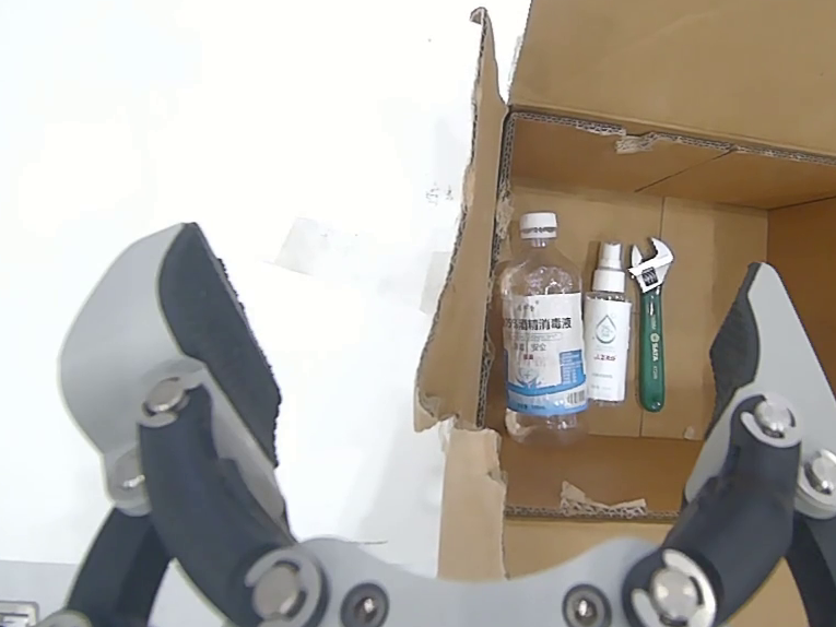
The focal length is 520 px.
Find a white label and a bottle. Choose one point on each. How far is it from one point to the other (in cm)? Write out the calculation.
White label: at (545, 379), depth ≈ 38.9 cm
Bottle: at (540, 286), depth ≈ 40.1 cm
Offset in the image plane ≈ 6.8 cm
Depth offset = 40.1 − 38.9 = 1.2 cm
Straight-line distance = √(offset in the image plane² + depth offset²) = √(6.8² + 1.2²) = 6.9 cm
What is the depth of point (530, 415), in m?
0.396
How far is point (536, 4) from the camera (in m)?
0.265
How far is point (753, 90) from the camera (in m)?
0.302
